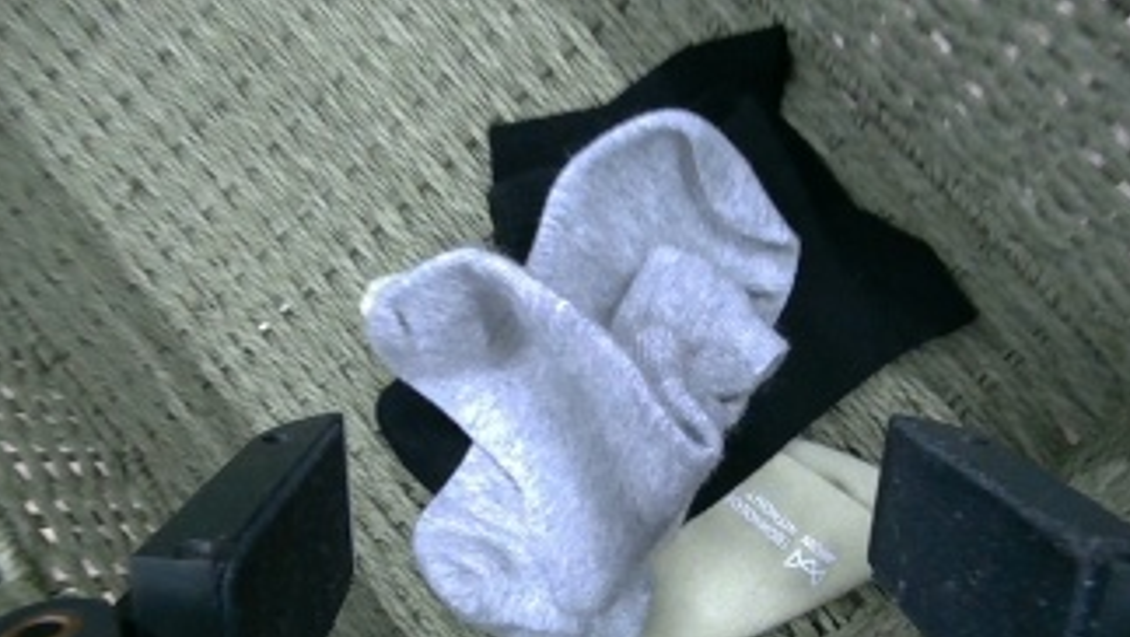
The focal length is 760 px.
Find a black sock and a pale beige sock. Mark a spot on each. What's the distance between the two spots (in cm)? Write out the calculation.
Black sock: at (858, 288), depth ≈ 20.8 cm
Pale beige sock: at (750, 565), depth ≈ 20.6 cm
Difference in the image plane ≈ 8.1 cm
Depth difference = 20.8 - 20.6 = 0.2 cm
Distance = sqrt(difference in the image plane^2 + depth difference^2) = sqrt(8.1^2 + 0.2^2) = 8.1 cm
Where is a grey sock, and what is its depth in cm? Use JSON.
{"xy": [592, 383], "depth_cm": 17.7}
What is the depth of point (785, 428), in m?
0.208
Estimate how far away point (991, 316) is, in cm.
21.5
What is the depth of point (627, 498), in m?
0.186
